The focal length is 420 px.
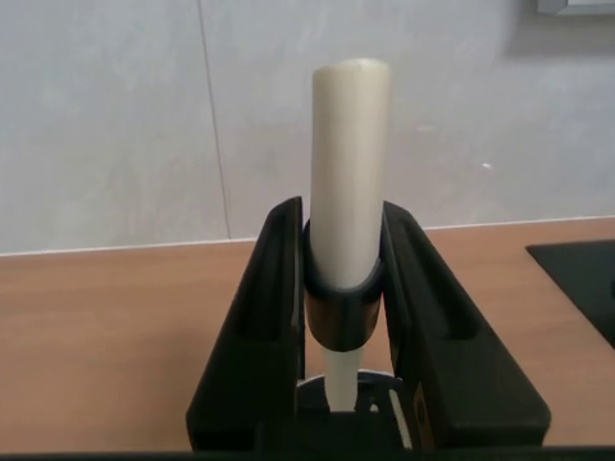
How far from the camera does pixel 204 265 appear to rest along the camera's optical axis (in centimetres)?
66.9

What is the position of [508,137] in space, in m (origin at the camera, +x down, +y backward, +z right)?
(-0.163, -0.728, 0.352)

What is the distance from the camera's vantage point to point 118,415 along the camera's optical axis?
45.0 cm

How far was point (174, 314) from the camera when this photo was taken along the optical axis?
0.579 meters

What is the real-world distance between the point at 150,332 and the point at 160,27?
1.334 feet

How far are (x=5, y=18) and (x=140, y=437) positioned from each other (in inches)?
21.20

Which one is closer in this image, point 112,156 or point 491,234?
point 112,156

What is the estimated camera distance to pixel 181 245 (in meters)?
0.718

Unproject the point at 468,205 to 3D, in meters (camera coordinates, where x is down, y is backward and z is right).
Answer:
(-0.048, -0.805, 0.311)

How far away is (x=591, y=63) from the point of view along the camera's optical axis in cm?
66.9

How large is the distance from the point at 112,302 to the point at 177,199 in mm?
206

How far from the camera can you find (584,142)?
0.759 meters

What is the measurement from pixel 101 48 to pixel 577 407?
76.0 cm

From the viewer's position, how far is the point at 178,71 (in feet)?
1.941

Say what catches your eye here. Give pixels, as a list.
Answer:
- cream-handled utensil (349, 141)

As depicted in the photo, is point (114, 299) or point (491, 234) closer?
point (114, 299)

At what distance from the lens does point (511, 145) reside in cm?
73.8
